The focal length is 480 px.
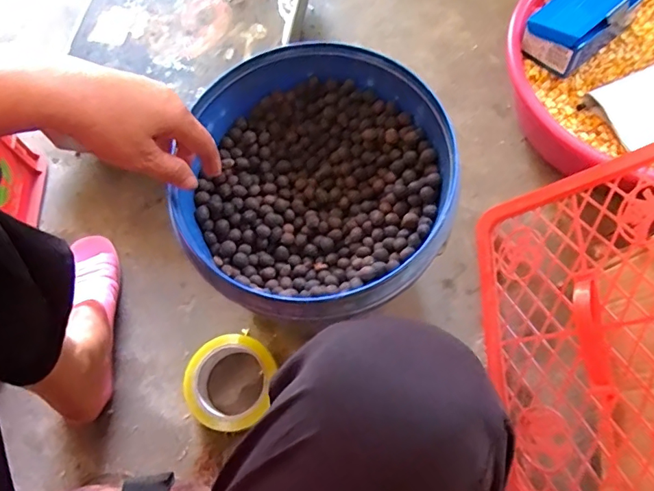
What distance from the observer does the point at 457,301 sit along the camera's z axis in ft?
2.106

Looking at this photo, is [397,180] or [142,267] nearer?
[397,180]

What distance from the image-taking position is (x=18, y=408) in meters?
0.613

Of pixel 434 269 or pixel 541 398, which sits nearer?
pixel 541 398

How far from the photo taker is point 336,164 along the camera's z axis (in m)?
0.512

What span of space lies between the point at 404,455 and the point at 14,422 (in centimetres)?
61.3

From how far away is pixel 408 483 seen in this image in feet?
0.614

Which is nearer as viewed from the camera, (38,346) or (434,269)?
(38,346)

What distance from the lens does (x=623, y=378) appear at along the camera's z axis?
475 millimetres

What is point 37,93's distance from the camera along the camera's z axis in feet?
0.854

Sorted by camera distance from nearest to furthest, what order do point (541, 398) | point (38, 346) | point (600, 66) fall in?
point (38, 346) → point (541, 398) → point (600, 66)

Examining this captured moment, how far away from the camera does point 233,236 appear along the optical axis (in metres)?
0.481

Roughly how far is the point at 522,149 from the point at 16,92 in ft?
2.153

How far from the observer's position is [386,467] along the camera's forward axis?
18.9 centimetres

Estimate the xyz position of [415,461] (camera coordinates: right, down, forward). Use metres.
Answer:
(0.034, 0.084, 0.188)

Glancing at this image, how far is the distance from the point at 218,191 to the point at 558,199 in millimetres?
402

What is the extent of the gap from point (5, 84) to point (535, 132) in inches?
23.20

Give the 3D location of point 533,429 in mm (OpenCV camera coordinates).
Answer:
(232, 207, 544)

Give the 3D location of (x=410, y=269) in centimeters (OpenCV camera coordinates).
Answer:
(7.1, 2.0, 40.8)

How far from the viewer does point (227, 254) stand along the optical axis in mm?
481

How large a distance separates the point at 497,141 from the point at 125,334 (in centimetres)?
59.9

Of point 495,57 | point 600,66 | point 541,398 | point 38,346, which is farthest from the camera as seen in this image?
point 495,57

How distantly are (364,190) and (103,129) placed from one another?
0.274 meters
